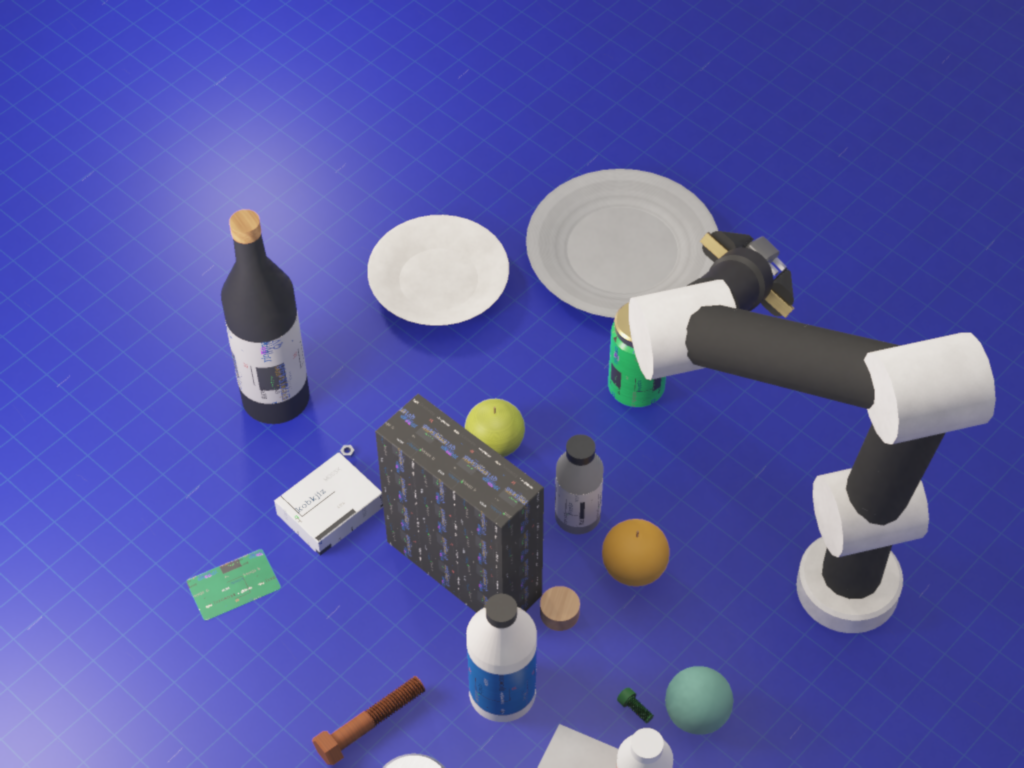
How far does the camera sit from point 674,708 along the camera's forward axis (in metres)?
1.887

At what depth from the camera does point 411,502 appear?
6.343 feet

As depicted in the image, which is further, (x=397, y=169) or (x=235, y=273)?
(x=397, y=169)

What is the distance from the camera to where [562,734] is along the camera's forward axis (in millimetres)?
1920

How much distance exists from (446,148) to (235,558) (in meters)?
0.619

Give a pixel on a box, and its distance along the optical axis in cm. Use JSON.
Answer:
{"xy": [460, 508], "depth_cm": 185.6}

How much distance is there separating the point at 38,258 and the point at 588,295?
64.9cm

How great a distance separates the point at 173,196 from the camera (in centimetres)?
233.6

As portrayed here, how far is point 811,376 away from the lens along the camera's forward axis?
171.1 cm

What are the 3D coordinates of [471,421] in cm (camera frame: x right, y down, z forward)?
(-4.4, 4.0, 208.3)

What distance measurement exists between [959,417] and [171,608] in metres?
0.844

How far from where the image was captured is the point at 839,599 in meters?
1.971

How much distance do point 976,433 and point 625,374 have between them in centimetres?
39.4

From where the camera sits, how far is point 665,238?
2.290 m

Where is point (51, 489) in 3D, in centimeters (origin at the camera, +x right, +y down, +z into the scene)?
(-49.7, 11.4, 209.3)

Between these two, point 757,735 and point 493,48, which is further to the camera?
point 493,48

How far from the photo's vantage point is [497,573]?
6.216ft

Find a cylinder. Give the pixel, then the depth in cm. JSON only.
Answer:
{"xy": [559, 608], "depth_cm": 198.1}
